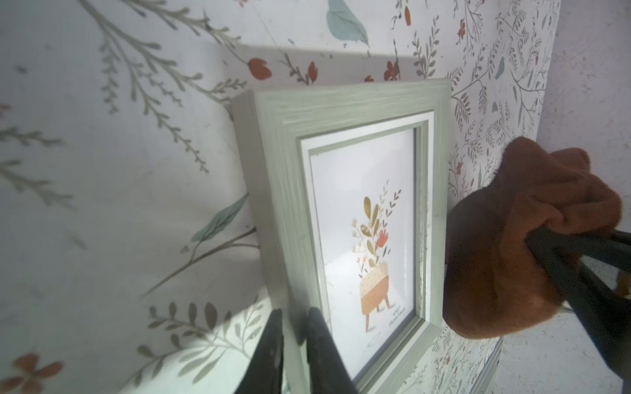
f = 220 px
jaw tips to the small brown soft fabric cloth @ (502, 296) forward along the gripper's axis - 6 centimeters.
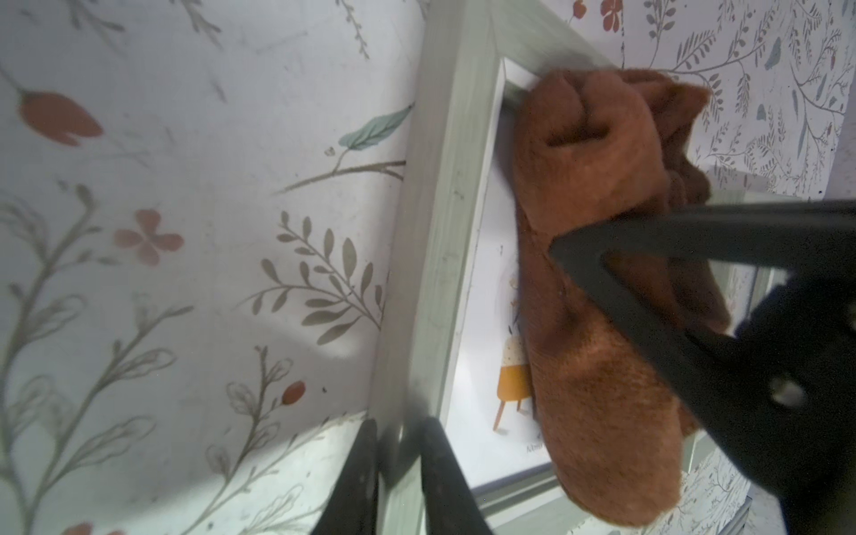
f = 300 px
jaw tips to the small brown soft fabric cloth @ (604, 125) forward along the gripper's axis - 3 centimeters.
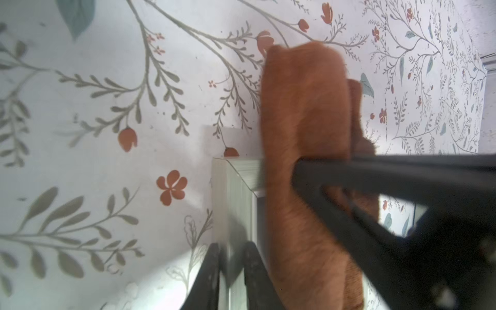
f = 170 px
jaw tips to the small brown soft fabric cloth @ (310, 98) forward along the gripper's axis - 3 centimeters.
